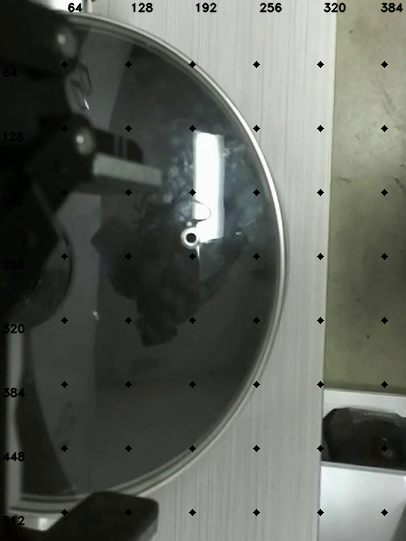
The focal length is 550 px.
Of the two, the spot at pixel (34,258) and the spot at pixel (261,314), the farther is the spot at pixel (261,314).
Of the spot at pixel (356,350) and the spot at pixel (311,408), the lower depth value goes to the spot at pixel (311,408).
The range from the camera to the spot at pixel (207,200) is twenty-six centimetres.
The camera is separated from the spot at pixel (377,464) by eighty-three centimetres.
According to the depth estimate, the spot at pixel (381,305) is one hundred twenty-three centimetres from the camera.
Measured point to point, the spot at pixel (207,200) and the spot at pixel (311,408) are seventeen centimetres apart.
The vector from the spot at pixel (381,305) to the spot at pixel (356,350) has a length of twelve centimetres.
